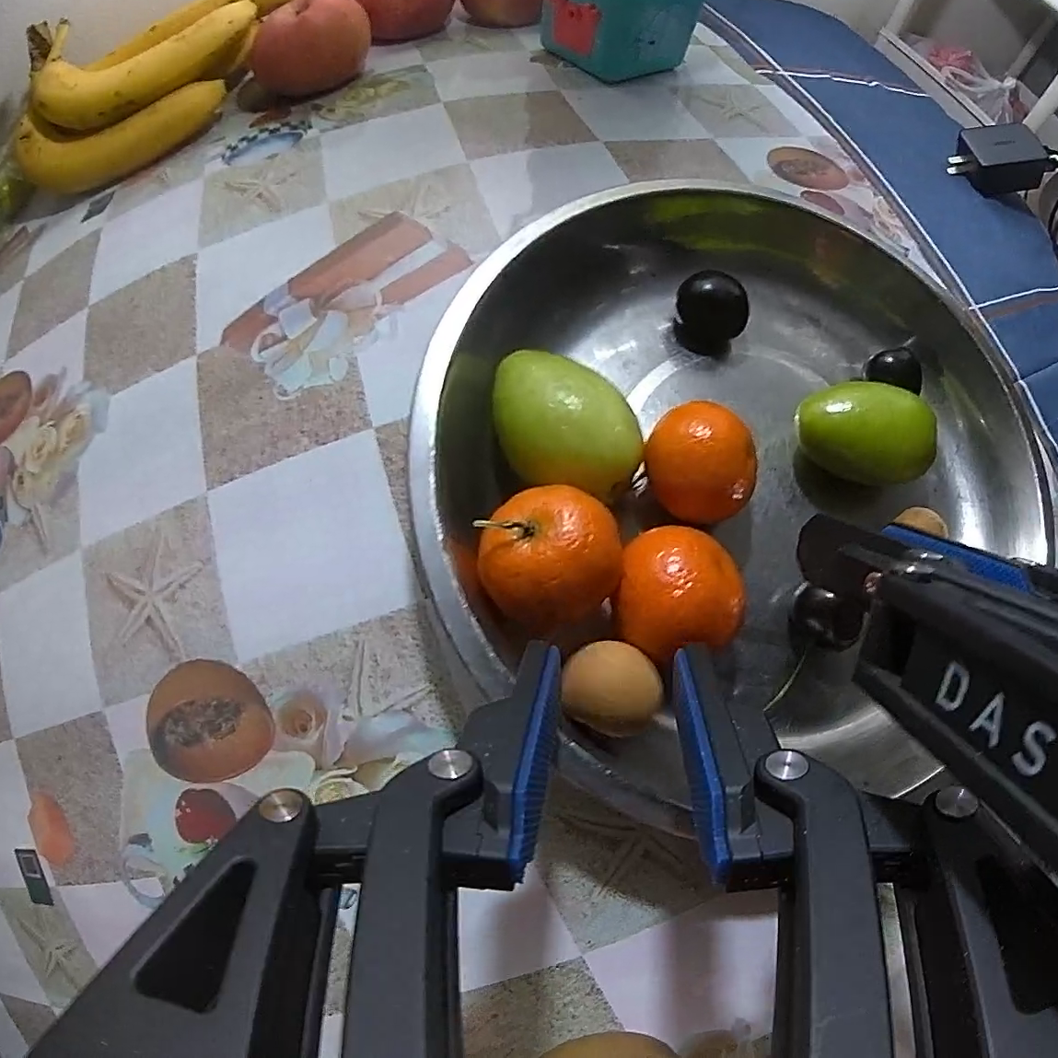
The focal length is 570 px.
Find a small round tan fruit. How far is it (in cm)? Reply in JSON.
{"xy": [612, 694], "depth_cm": 13.4}
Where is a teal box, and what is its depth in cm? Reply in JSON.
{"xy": [638, 37], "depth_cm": 23.3}
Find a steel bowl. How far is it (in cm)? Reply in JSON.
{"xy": [587, 283], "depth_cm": 19.6}
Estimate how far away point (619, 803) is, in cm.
12.6
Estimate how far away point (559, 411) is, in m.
0.15
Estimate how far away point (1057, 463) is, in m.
0.23
